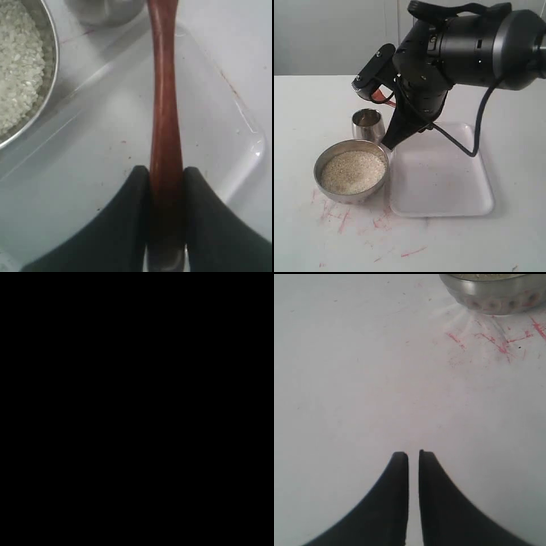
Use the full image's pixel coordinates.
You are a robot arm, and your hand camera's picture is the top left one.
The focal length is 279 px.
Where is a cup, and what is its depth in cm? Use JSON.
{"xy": [106, 11], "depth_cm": 22.2}
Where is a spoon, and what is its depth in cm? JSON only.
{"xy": [163, 102], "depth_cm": 10.7}
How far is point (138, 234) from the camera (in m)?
0.09
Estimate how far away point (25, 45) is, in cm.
19.9
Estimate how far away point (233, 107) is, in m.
0.33
